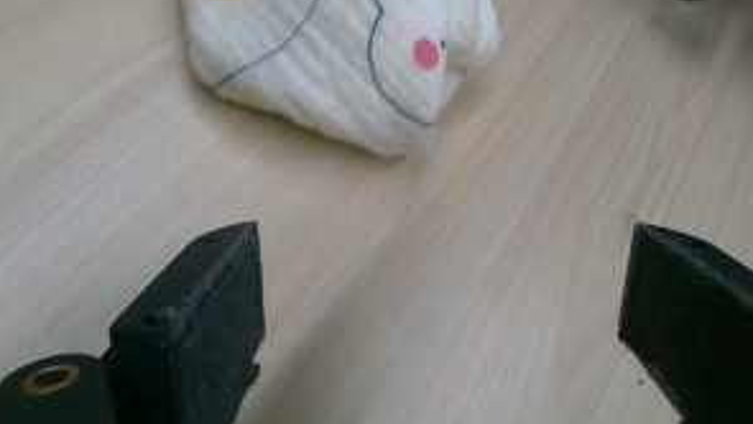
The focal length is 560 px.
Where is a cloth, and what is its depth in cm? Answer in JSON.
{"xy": [340, 19], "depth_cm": 15.3}
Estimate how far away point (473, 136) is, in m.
0.201
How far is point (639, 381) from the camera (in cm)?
18.2
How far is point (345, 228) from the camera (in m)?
0.166
